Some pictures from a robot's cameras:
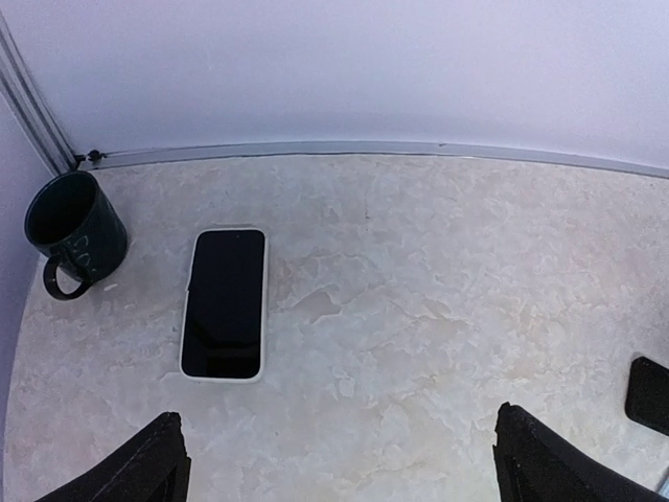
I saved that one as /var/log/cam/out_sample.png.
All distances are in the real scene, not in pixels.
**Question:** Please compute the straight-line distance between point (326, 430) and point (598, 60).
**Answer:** About 517 mm.

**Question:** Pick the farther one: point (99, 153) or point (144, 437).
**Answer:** Point (99, 153).

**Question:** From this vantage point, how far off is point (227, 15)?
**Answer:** About 298 mm.

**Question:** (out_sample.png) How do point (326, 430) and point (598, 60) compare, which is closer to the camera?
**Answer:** Point (326, 430).

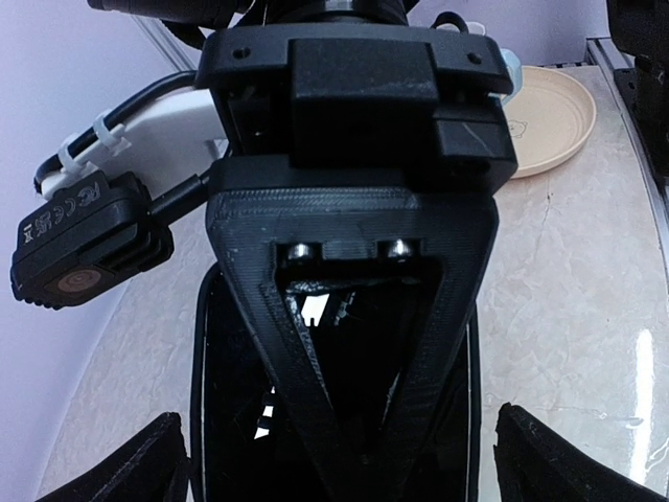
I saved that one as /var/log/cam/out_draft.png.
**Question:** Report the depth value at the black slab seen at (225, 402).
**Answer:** About 86 mm.

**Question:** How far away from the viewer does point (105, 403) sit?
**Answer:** About 408 mm.

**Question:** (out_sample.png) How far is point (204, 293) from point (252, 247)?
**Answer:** About 64 mm.

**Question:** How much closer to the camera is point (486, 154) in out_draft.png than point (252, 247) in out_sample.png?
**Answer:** 284 mm.

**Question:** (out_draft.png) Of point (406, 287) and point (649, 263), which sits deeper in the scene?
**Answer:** Point (649, 263).

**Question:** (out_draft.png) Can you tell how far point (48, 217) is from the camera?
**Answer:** About 85 mm.

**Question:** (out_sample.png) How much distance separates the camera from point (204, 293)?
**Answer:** About 324 mm.

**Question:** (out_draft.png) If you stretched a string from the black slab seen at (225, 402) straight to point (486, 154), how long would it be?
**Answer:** About 83 mm.

